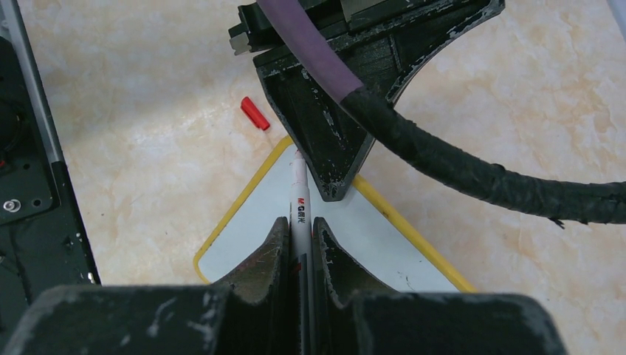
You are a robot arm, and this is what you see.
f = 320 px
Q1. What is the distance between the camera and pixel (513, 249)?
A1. 371 mm

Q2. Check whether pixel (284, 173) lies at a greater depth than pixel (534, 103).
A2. Nope

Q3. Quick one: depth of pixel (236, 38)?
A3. 125 mm

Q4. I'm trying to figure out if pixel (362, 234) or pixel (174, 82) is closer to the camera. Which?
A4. Pixel (362, 234)

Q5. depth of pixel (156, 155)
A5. 350 mm

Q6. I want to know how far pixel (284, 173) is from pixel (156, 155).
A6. 221 mm

